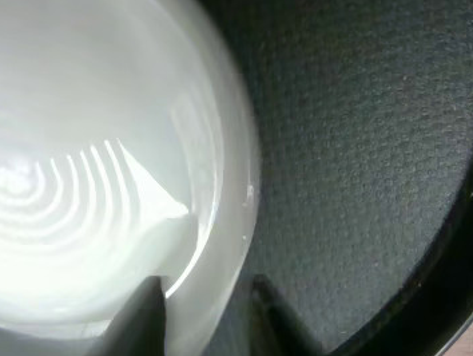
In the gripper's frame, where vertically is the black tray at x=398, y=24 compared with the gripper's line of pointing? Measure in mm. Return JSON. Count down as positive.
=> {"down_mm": -40}
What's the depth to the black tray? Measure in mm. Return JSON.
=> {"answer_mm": 168}
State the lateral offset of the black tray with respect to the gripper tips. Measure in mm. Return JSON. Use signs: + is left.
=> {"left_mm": -73}
